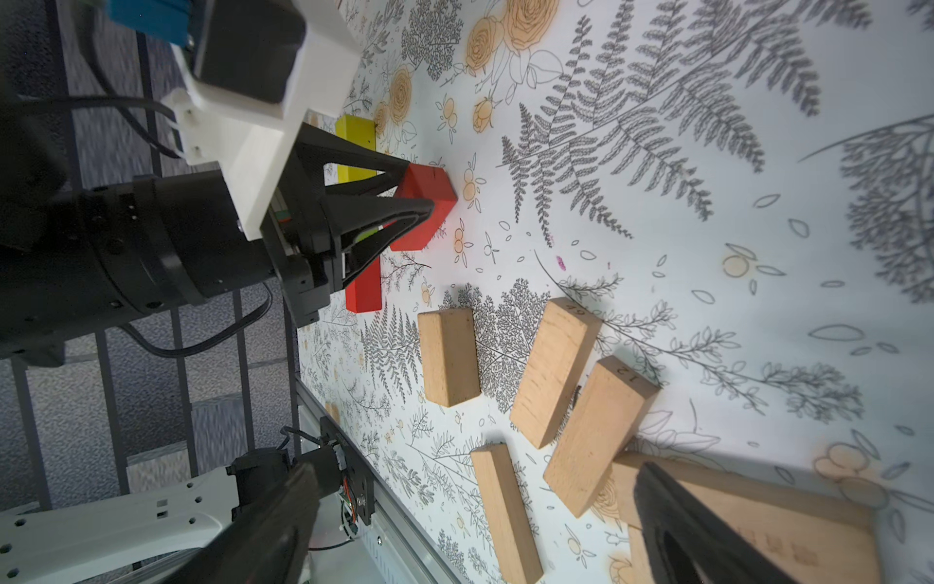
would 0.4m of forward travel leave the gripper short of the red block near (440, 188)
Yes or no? No.
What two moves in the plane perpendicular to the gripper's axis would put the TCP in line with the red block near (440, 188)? The gripper should go 2.4cm to the left and 4.7cm up.
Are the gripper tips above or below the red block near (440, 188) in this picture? In the picture, the gripper tips are below the red block near (440, 188).
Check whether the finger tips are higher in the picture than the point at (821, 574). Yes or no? Yes.
